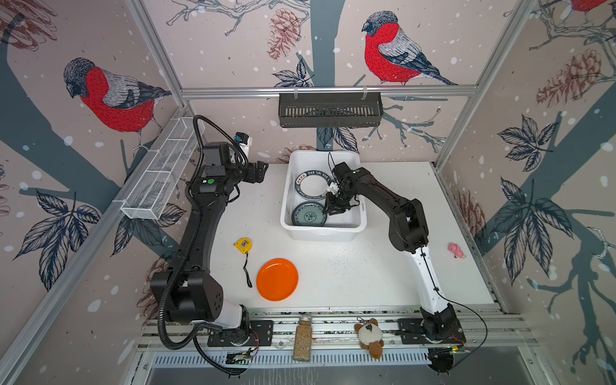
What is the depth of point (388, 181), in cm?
114.8
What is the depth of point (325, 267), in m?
0.890
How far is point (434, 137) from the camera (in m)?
1.163
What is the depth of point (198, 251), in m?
0.447
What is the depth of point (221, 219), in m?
0.667
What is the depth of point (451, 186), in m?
1.168
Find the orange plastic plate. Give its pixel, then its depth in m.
(278, 279), 0.846 m
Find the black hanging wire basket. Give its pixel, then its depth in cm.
(336, 109), 108.2 cm
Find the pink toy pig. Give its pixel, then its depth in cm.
(455, 249), 90.6 cm
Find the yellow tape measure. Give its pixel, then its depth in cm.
(244, 244), 92.5 cm
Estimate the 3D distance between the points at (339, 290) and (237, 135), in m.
0.633
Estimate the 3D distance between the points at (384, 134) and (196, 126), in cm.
85.8
